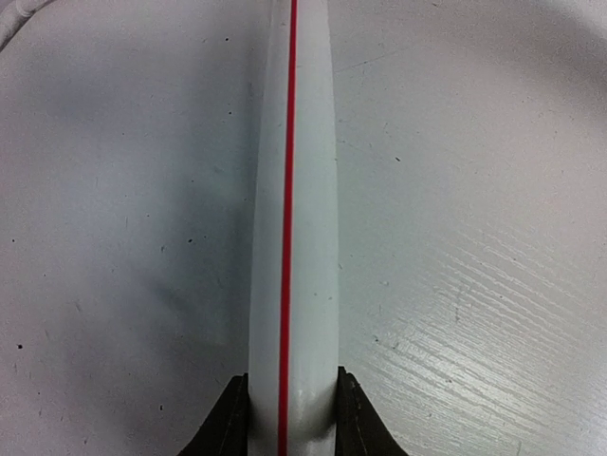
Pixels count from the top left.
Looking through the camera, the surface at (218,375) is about 11 centimetres away.
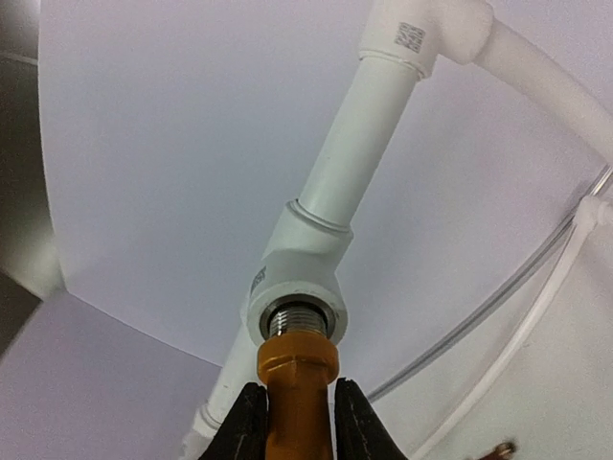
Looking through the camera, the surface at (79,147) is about 51 centimetres away.
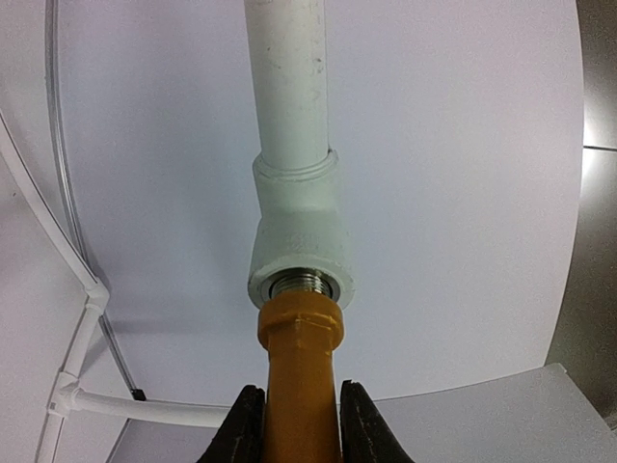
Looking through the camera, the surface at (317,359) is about 9 centimetres away.
